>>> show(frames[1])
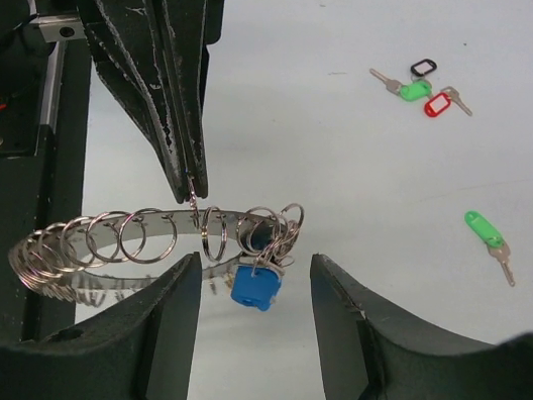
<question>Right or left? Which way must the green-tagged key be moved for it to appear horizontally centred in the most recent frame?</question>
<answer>left</answer>
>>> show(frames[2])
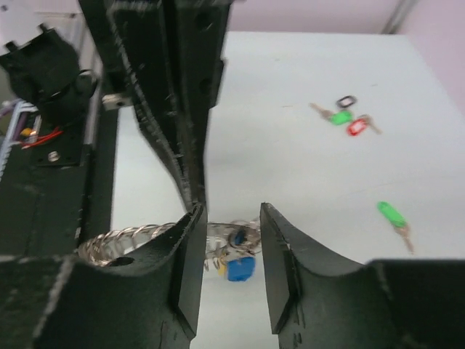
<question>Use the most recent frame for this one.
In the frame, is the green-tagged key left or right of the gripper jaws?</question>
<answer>right</answer>
